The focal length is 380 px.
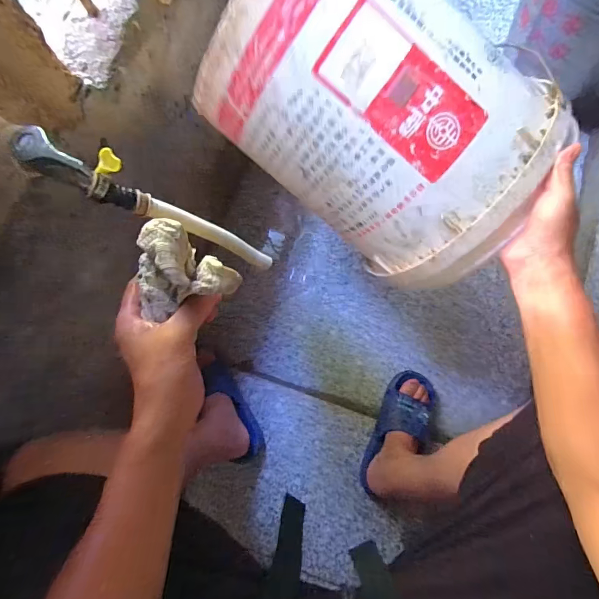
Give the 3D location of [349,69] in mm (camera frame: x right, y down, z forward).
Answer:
(47, -218, 358)

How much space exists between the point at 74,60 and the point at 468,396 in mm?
878

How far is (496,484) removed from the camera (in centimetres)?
38.2

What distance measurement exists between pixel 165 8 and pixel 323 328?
2.038 feet

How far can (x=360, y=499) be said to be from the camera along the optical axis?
75.8cm

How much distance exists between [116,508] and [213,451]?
1.238 feet

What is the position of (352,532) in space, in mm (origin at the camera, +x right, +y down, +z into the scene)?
(105, 459, 749)

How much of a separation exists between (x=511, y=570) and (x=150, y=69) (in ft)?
2.31

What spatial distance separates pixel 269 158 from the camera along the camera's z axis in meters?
0.45

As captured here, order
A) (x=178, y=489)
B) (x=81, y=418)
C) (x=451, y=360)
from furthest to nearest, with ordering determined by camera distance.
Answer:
1. (x=451, y=360)
2. (x=81, y=418)
3. (x=178, y=489)

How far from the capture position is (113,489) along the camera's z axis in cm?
29.7

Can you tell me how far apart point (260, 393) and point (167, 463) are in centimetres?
48.9

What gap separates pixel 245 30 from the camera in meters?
0.35

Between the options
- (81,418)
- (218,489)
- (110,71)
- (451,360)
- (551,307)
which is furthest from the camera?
(451,360)

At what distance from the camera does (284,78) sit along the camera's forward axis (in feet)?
1.21

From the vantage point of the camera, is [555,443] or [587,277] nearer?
[555,443]

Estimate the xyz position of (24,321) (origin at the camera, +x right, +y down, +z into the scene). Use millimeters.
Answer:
(-334, 27, 464)

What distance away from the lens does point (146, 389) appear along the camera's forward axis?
0.30 m

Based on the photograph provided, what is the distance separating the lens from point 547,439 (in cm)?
36.1

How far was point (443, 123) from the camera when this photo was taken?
375mm

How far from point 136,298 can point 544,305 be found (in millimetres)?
394

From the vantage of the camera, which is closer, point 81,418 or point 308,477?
point 81,418

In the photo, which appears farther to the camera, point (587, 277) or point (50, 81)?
point (587, 277)
